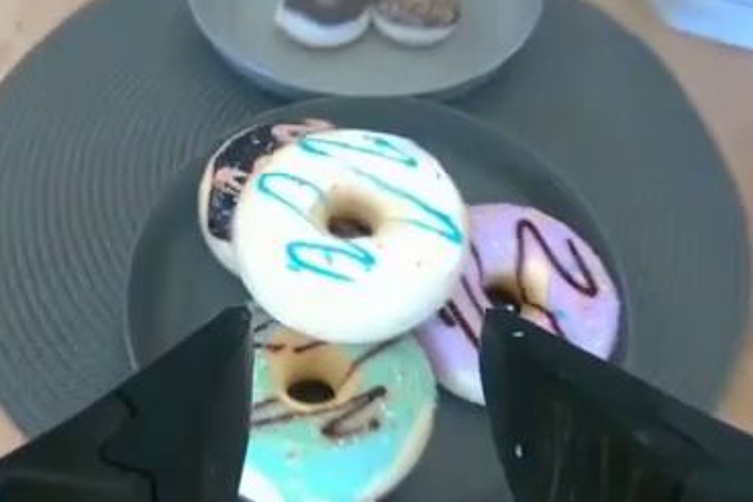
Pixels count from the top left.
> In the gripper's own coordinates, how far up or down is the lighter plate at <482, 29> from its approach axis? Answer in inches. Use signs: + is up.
+1.6
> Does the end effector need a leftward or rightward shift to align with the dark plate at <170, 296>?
left
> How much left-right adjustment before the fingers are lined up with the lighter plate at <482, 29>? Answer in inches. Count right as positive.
+3.5
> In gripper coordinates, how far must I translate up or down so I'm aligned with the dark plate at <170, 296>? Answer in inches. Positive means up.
-2.3
